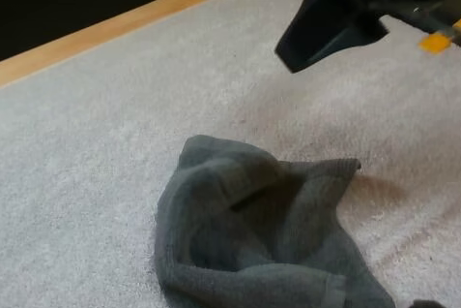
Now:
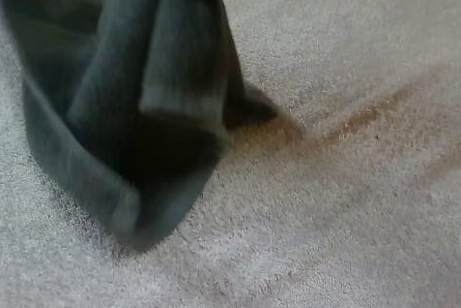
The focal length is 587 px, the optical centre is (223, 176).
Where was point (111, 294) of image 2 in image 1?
out of view
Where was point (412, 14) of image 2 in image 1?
[450, 135]
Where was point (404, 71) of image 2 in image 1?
[449, 190]
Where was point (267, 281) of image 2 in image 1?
out of view
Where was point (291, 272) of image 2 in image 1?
out of view
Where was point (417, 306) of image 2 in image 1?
out of view
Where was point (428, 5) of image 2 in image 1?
out of view
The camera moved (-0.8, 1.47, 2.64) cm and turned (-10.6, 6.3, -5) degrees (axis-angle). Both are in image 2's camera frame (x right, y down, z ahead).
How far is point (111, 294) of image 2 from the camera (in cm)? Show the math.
Match in image 1: out of view, so can't triangulate
Estimated depth ≈ 30.0 cm
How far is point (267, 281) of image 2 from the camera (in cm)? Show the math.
Match in image 1: out of view, so can't triangulate
Estimated depth ≈ 31.5 cm
